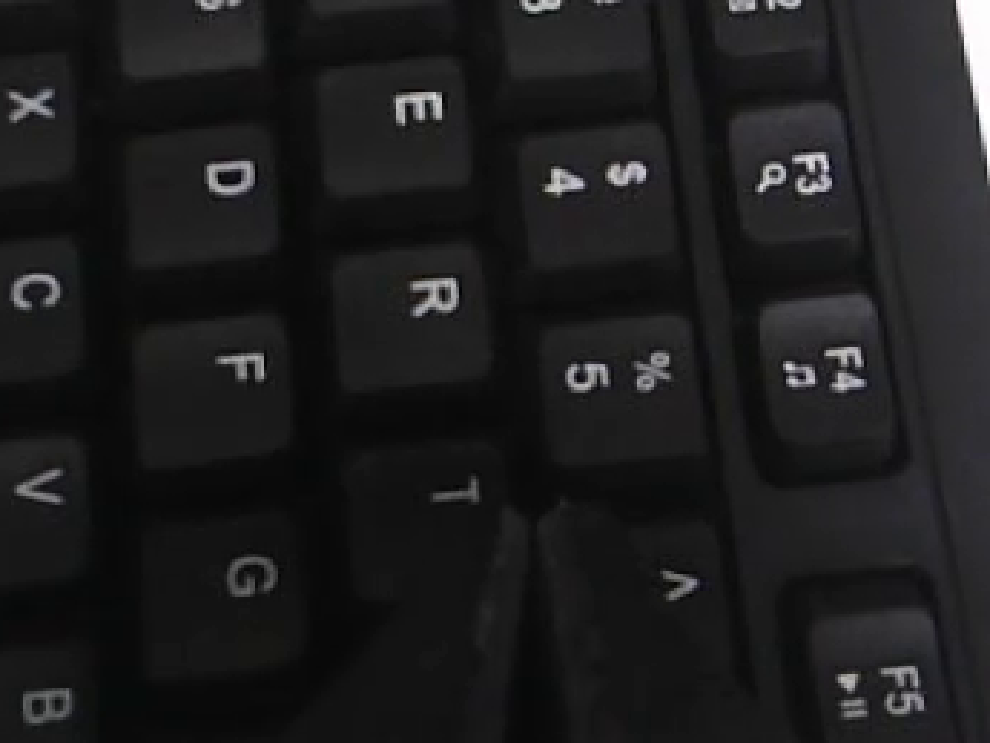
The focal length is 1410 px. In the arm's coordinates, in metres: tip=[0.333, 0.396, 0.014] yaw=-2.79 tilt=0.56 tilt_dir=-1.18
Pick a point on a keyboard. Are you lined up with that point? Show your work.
Keyboard: pixel (222, 127)
Spot straight below the gripper: (529, 681)
Offset right in the image ≈ -0.030 m
Offset up in the image ≈ 0.052 m
Image right, in the arm's axes = (cos(yaw), sin(yaw)) = (cos(-2.79), sin(-2.79)) = (-0.939, -0.344)
Image up, in the arm's axes = (-sin(yaw), cos(yaw)) = (0.344, -0.939)
Move = offset right · image right + offset up · image up = -0.030 · (-0.939, -0.344) + 0.052 · (0.344, -0.939) = (0.046, -0.039) m
Goal = tip + move = (0.333, 0.396) + (0.046, -0.039) = (0.379, 0.357) m
Distance to move = √(0.046² + (-0.039)²) = 0.060 m
Lined up (within 0.02 m)? 0.060 ≥ 0.02, so no
